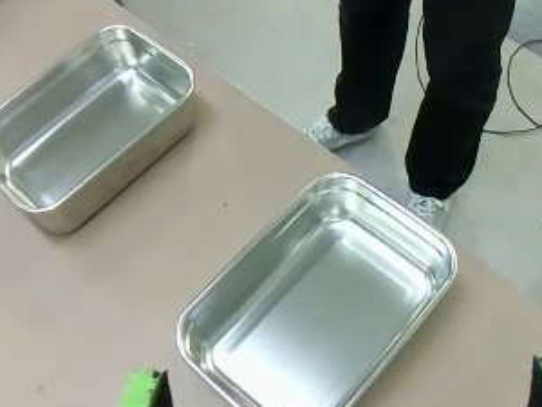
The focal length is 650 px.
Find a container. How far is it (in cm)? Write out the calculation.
Position in the image: (299, 326)
Opposite edges: (230, 402), (400, 208)
Apparent span = √((400 − 230)² + (402 − 208)²) = 258 px
Physical span ≈ 18.7 cm
Distance = focal length × physical span / apparent span = 650 × 18.7 / 258 = 47.1 cm
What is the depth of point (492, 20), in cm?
102.0
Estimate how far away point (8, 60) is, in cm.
62.9
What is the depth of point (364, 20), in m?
1.275
